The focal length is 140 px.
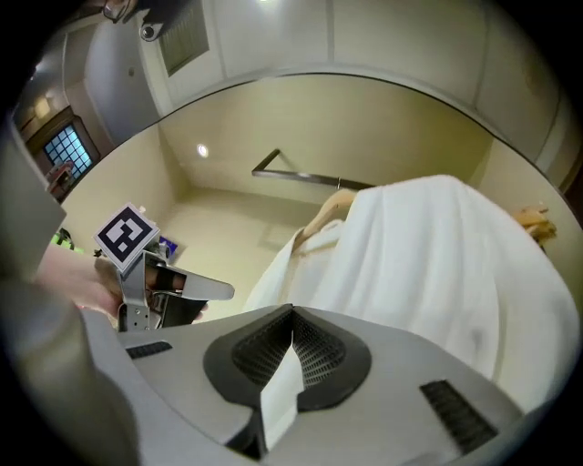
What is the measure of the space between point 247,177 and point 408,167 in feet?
2.514

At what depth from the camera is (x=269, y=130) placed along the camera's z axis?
47.5 cm

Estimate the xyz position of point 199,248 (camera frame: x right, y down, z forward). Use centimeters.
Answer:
(-46.3, 6.8, 59.9)

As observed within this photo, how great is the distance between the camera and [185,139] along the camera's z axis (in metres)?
0.595

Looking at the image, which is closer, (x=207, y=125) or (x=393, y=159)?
(x=393, y=159)

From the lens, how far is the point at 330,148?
468 millimetres

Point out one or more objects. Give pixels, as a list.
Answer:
- robe (428, 265)

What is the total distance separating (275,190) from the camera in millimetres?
745

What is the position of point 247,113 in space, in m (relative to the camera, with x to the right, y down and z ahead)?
(-0.185, -0.484, 0.429)

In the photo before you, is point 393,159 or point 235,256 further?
point 235,256

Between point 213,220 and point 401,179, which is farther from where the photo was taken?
point 213,220

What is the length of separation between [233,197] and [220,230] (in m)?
0.261

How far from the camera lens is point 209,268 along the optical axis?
0.537 m

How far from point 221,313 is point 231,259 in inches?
8.60

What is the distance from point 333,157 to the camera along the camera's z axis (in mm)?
493

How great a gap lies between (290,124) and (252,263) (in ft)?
1.830

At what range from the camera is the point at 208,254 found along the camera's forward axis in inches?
22.75

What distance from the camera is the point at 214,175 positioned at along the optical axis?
0.785 m
